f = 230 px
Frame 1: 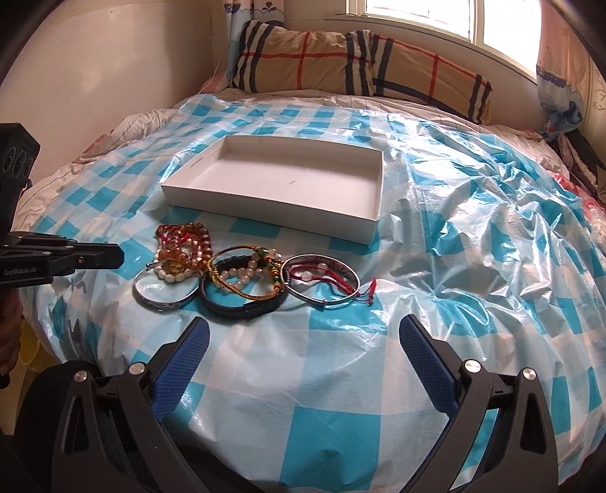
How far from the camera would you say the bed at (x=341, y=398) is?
around 0.117 m
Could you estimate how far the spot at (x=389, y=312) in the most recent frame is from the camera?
around 0.172 m
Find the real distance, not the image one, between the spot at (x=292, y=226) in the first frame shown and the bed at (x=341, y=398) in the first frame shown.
around 0.185 m
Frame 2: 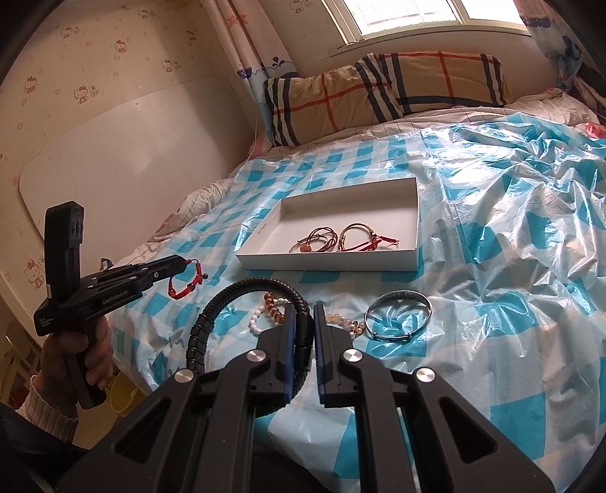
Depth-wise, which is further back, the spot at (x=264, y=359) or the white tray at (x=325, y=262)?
the white tray at (x=325, y=262)
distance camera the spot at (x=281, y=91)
around 0.941 m
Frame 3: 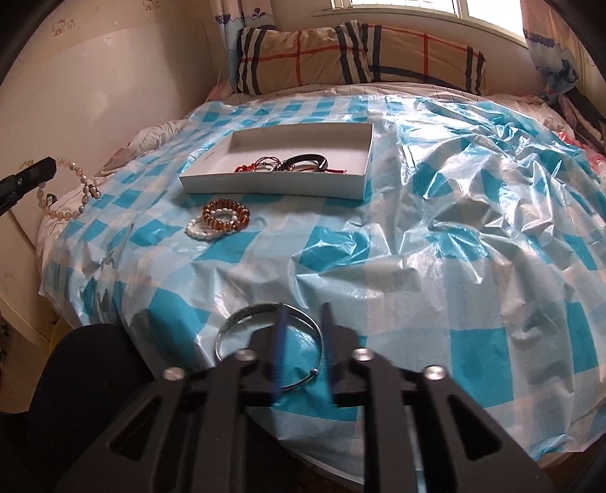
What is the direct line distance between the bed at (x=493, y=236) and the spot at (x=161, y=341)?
around 0.301 m
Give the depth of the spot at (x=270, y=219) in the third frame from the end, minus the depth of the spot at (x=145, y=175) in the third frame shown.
-0.171 m
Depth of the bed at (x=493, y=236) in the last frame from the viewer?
around 0.166 m
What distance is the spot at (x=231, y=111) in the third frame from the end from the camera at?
around 0.663 m
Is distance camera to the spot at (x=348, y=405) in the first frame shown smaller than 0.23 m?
yes
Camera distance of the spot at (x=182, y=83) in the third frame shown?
around 0.855 m
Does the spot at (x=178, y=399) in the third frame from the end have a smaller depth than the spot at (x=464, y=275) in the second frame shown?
yes
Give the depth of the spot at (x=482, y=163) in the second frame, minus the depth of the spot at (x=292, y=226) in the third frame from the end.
0.074 m
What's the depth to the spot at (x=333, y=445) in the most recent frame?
around 0.098 m
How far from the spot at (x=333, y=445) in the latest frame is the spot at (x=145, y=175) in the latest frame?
around 0.588 m
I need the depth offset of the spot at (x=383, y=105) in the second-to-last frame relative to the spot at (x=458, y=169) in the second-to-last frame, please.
around 0.451 m
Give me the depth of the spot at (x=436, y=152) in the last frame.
around 0.261 m
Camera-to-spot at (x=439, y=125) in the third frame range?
around 0.379 m
